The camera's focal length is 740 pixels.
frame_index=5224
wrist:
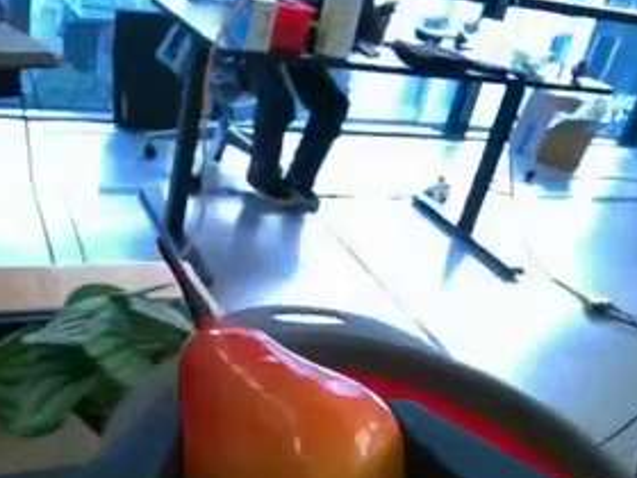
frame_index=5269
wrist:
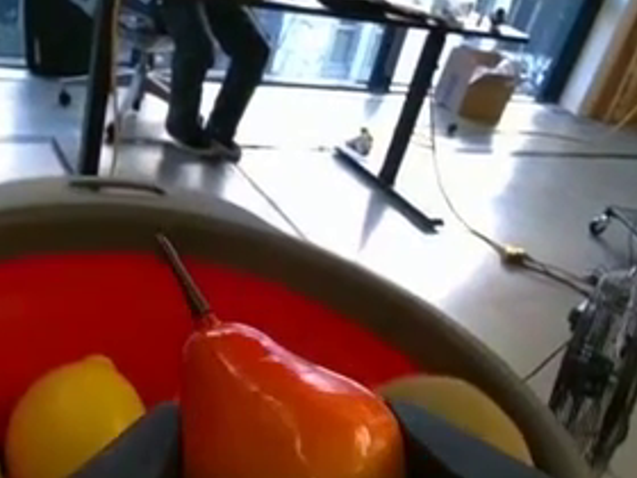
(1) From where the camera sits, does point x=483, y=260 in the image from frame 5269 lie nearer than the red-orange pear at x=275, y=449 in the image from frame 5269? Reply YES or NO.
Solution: NO.
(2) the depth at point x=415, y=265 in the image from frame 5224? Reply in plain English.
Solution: The depth is 298 centimeters.
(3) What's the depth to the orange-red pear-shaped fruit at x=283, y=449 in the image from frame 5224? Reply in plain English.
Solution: 9 centimeters.
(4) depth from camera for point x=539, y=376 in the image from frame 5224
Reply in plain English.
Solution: Roughly 242 centimeters from the viewpoint.
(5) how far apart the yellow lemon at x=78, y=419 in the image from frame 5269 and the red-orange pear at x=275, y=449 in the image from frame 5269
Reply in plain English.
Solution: Roughly 14 centimeters in a straight line.
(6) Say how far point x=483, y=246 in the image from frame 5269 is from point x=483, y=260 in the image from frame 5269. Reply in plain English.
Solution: It's about 12 centimeters.
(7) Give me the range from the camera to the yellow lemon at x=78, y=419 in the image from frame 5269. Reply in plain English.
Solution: Approximately 21 centimeters.
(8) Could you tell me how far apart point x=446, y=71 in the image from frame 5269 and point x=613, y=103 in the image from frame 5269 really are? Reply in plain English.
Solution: That's roughly 141 centimeters.
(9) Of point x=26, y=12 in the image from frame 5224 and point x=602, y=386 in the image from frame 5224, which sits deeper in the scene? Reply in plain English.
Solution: Farther: point x=26, y=12 in the image from frame 5224
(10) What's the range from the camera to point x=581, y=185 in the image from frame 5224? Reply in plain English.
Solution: The depth is 438 centimeters.
